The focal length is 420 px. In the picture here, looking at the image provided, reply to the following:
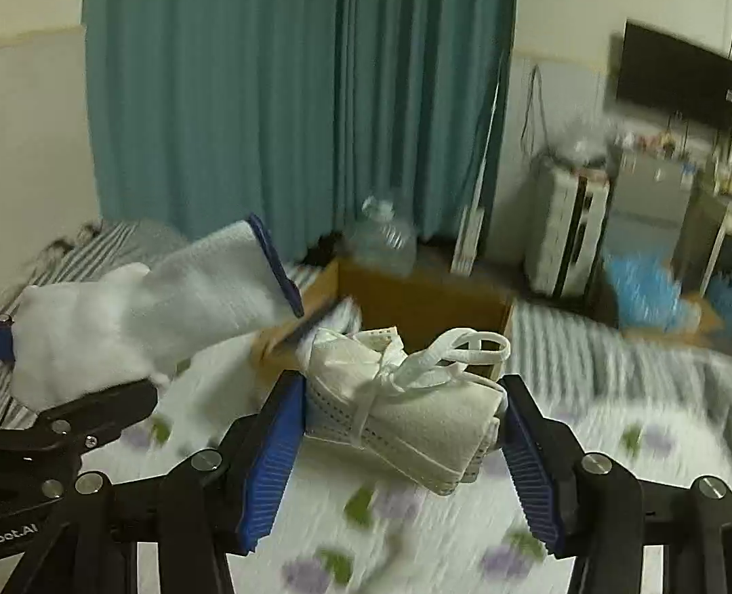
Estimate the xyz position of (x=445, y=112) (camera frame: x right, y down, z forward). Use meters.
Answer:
(0.399, -0.949, 1.972)

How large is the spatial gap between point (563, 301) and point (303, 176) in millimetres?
1393

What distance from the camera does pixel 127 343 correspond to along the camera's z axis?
0.470ft

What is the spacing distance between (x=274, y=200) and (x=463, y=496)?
154.2cm

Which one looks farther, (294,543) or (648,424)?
(648,424)

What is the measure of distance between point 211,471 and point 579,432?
17.23 inches

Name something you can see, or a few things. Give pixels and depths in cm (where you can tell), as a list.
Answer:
- water jug (385, 238)
- white suitcase (565, 231): 170.5 cm
- brown cardboard box (423, 306): 48.5 cm

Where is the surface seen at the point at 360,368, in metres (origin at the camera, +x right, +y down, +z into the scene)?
(-0.001, 0.019, 0.110)

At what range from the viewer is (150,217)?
3.527 ft

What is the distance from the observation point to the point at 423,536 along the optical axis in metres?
0.34

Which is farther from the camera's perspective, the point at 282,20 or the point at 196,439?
the point at 282,20

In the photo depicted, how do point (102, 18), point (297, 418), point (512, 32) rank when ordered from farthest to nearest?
1. point (512, 32)
2. point (102, 18)
3. point (297, 418)

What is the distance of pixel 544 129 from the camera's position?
1.83 m

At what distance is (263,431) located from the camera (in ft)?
0.29

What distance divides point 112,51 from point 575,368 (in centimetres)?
115.7

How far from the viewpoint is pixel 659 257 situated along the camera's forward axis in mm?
1579

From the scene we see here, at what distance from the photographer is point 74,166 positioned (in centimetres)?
71.2

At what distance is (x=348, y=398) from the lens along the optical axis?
0.11 m
